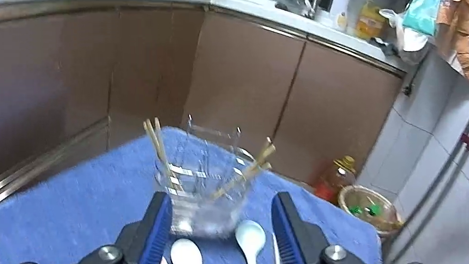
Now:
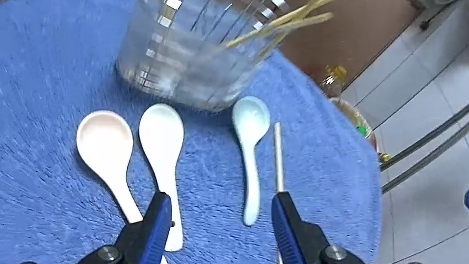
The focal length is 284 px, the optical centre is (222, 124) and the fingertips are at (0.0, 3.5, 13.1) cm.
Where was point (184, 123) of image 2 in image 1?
[202, 249]
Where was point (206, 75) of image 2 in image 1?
[210, 216]
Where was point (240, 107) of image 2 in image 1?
[241, 230]
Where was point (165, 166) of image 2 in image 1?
out of view
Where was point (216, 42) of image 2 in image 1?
[211, 194]
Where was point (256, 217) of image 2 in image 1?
out of view
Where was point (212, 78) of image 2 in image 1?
[214, 217]
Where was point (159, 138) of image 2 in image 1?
[185, 261]
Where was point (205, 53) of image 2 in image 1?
[205, 204]
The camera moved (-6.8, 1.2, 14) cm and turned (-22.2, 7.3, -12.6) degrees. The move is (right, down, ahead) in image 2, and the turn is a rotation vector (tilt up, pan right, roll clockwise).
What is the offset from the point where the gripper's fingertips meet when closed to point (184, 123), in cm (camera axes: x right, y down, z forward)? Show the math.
Match in image 1: (202, 249)
Lens distortion: too large to triangulate
Depth by eye ≈ 30.1 cm
Right of the camera = (x - centre x) × depth / focal length = (184 - 222) × 30.1 / 284 = -4.0 cm
Down from the camera = (y - centre y) × depth / focal length = (123 - 124) × 30.1 / 284 = -0.1 cm
From the fingertips = (right, down, depth) - fingertips = (-4.0, -0.1, 30.1) - (0.0, 3.5, 13.1) = (-4.0, -3.6, 17.0) cm
If I closed now, would that point be between the fingertips? no
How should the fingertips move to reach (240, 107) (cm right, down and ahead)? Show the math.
Match in image 1: (241, 230)
Lens distortion: small
Without the rotation = (241, 230) rotated by (22.2, -7.3, 12.6) degrees = (194, 114)
Disparity in x = 194 - 240 = -46 px
Pixels from centre = 194 - 222 = -28 px
Depth = (focal length × move right - pixels from centre × move ahead) / disparity = (284 × (-6.8) - (-28) × 14) / (-46) = (-1931.2 - (-392)) / (-46) = -1539.2 / (-46) = 33.5 cm
Right of the camera = (x - centre x) × depth / focal length = (240 - 222) × 33.5 / 284 = 2.1 cm
Down from the camera = (y - centre y) × depth / focal length = (107 - 124) × 33.5 / 284 = -2.0 cm
From the fingertips = (right, down, depth) - fingertips = (2.1, -2.0, 33.5) - (0.0, 3.5, 13.1) = (2.1, -5.5, 20.4) cm
If I closed now, would that point be between the fingertips? no
